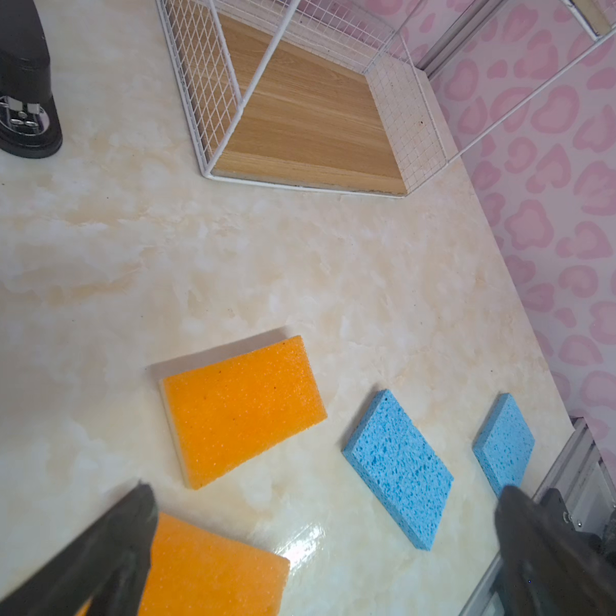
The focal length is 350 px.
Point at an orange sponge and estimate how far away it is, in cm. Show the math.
Position in the image: (248, 401)
Opposite edges: (176, 435), (317, 389)
Size in pixels = sqrt((317 - 176)**2 + (435 - 389)**2) = 148 px
Real size ~ 11.2 cm
Distance = focal length * real size / size in pixels = 350 * 11.2 / 148 = 26.5 cm
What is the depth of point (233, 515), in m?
0.244
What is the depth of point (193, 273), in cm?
28.0
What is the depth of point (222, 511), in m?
0.240
